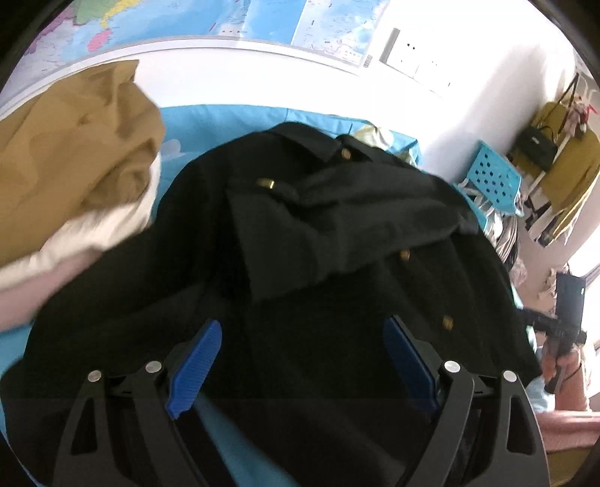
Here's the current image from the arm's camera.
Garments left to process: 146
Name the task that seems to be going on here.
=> Folding clothes
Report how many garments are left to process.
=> 146 garments
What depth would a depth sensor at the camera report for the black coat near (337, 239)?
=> About 17 centimetres.
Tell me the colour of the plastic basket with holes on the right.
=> The basket is light blue.
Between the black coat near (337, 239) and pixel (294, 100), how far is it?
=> My estimate is 28 centimetres.
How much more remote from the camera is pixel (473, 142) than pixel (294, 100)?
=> I'd say 25 centimetres.
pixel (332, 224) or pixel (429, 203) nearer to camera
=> That's pixel (332, 224).
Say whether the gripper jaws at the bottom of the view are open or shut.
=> Open
